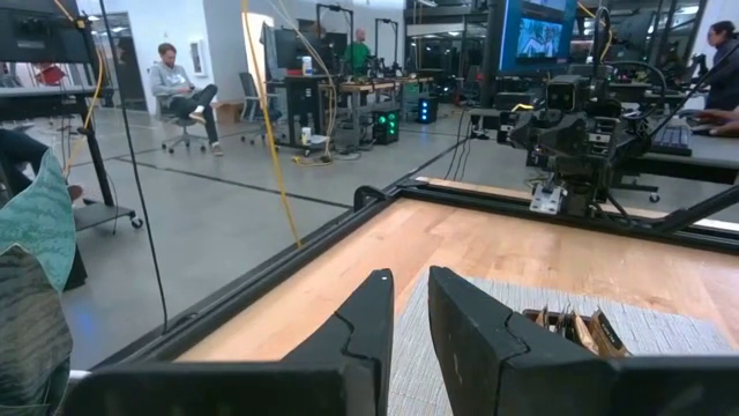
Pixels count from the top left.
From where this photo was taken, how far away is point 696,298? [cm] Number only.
49.6

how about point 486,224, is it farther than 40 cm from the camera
yep

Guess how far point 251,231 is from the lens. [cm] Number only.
282.0

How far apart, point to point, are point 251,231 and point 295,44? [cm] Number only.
304.1

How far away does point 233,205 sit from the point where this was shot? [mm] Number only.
3315

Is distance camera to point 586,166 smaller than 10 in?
nope

